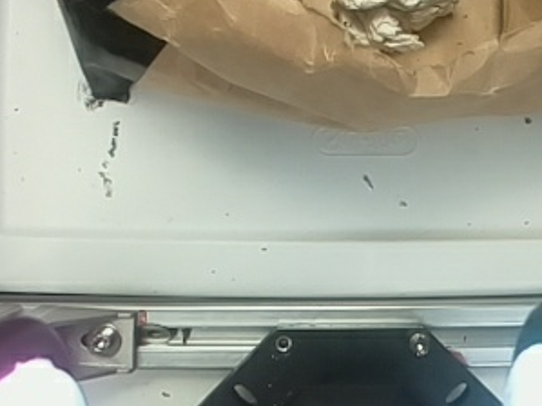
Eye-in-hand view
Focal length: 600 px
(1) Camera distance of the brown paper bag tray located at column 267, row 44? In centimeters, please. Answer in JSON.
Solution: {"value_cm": 16.1}
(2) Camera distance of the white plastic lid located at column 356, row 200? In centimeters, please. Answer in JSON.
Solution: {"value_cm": 28.4}
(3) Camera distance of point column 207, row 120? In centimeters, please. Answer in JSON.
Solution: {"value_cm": 28.5}
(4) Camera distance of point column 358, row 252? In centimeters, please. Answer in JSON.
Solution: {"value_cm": 28.4}
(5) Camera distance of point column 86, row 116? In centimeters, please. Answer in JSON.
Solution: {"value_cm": 28.6}
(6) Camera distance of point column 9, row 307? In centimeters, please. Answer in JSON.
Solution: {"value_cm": 28.9}
